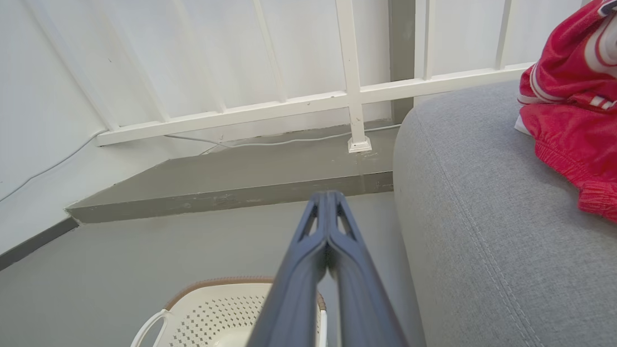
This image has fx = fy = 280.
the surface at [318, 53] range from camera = 937 millimetres
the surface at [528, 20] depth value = 736 millimetres
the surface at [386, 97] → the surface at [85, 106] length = 916 millimetres
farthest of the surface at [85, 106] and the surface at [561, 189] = the surface at [85, 106]
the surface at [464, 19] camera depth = 809 millimetres
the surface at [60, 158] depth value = 861 millimetres
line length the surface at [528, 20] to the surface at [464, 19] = 169 millimetres
